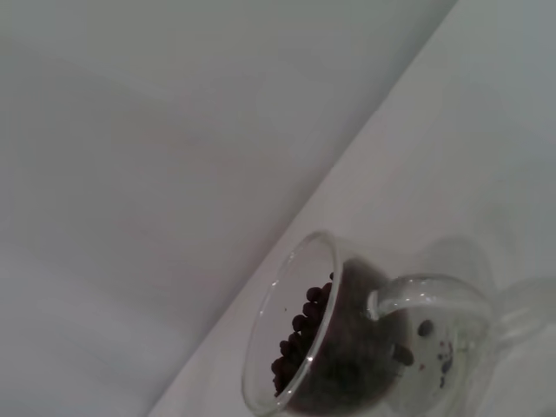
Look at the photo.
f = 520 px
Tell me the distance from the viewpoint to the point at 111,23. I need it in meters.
0.455 m
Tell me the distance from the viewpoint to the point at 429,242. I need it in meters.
0.311 m
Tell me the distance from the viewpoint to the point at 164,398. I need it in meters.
0.770 m
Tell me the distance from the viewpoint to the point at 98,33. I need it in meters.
0.460 m
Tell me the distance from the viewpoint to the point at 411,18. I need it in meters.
0.455 m
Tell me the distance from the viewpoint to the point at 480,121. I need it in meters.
0.319 m
